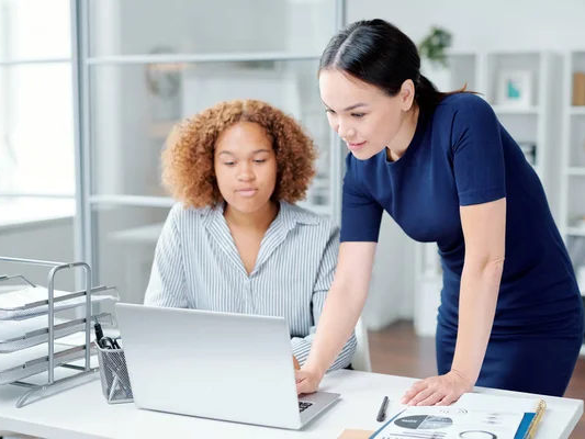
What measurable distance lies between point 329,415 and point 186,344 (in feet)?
0.90

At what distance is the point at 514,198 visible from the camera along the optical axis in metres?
1.64

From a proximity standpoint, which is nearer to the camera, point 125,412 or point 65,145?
point 125,412

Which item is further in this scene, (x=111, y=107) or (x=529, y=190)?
(x=111, y=107)

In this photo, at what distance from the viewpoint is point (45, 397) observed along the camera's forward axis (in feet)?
4.94

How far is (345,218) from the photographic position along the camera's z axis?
1700 mm

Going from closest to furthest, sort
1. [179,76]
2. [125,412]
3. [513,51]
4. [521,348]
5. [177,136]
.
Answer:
[125,412] < [521,348] < [177,136] < [179,76] < [513,51]

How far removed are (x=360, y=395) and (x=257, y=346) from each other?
11.5 inches

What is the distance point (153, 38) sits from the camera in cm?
266

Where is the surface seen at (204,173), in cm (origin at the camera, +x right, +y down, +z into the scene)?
(-21, -11, 199)

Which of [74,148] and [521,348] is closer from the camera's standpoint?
[521,348]

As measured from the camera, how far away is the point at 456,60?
5.52 meters

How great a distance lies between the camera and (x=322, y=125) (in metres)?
2.40

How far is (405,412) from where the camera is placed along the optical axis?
1318 mm

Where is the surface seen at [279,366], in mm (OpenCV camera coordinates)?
(-21, 231, 1305)

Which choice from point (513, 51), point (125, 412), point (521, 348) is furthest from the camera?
point (513, 51)

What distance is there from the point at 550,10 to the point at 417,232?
4236 millimetres

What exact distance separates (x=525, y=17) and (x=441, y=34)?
1.94 feet

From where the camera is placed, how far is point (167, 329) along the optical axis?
137cm

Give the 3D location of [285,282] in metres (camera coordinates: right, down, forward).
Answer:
(-0.02, 0.15, 1.92)

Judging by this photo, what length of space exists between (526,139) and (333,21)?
3.36 meters

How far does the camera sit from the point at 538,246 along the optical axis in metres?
1.68

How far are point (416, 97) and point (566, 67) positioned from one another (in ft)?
12.3
